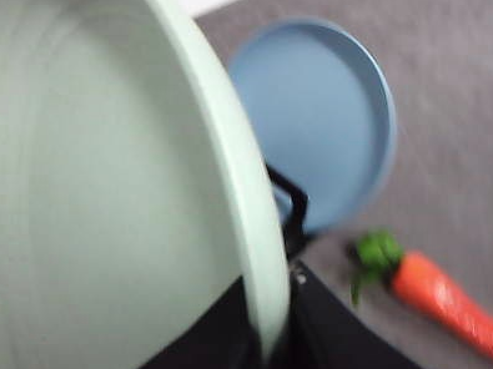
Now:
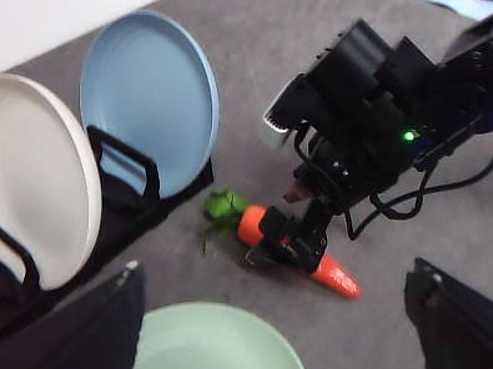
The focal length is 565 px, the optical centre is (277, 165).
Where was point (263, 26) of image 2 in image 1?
[394, 28]
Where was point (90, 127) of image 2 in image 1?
hidden
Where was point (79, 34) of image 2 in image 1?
[192, 14]
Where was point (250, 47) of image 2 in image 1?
[381, 52]
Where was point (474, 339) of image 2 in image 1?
on the gripper
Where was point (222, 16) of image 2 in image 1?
[348, 11]
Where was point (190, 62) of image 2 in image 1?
[361, 84]
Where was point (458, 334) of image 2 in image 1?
on the gripper
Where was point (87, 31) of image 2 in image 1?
[201, 12]
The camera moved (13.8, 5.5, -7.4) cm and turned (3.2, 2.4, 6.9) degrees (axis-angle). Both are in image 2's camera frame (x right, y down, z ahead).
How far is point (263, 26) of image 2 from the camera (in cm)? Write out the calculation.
Match in image 1: (394, 28)
Lens distortion: small
Corrected for the turn = (394, 28) rotated by (-3.2, -2.4, -6.9) degrees = (353, 50)
Shift in x = 353 - 263 = 90 px
Pixels from centre = 353 - 277 = 76 px
Depth = (focal length * move right - pixels from centre * move ahead) / shift = (565 * 13.8 - 76 * (-7.4)) / 90 = (7797 - (-562.4)) / 90 = 8359.4 / 90 = 92.9 cm
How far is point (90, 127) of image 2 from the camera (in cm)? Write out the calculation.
Match in image 1: hidden, so can't triangulate
Estimated depth: about 63.2 cm
